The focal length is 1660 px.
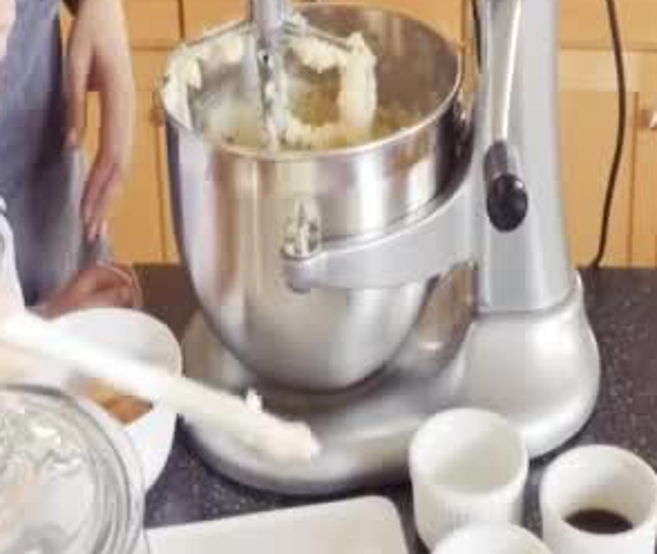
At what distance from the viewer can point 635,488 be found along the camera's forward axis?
95cm

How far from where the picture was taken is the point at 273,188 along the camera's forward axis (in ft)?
3.03

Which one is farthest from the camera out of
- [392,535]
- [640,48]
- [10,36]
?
[640,48]

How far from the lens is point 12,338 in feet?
2.29

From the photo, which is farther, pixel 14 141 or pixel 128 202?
pixel 128 202

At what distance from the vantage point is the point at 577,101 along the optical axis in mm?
2102

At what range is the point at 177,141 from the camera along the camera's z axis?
0.95 m

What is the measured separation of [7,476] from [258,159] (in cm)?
32

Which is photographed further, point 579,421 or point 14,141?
point 14,141

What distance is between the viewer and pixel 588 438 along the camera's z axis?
3.44 feet

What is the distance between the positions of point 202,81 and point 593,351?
300 mm

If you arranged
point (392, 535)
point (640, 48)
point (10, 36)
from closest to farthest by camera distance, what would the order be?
point (392, 535) → point (10, 36) → point (640, 48)

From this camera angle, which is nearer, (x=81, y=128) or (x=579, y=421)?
(x=579, y=421)

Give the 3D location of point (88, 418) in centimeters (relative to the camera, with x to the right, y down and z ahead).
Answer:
(-10, 6, 69)

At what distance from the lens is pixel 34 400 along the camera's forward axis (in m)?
0.70

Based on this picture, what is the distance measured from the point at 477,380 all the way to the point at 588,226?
3.93 feet

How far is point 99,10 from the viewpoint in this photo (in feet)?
4.69

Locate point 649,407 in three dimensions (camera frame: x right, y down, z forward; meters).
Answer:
(0.21, 0.09, 1.08)

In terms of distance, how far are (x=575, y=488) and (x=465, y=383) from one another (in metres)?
0.11

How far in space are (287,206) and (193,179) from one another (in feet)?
0.20

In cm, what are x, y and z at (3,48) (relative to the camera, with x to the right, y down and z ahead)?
(-22, -16, 117)

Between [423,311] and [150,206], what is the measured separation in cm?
124

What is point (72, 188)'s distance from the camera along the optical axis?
1.43m
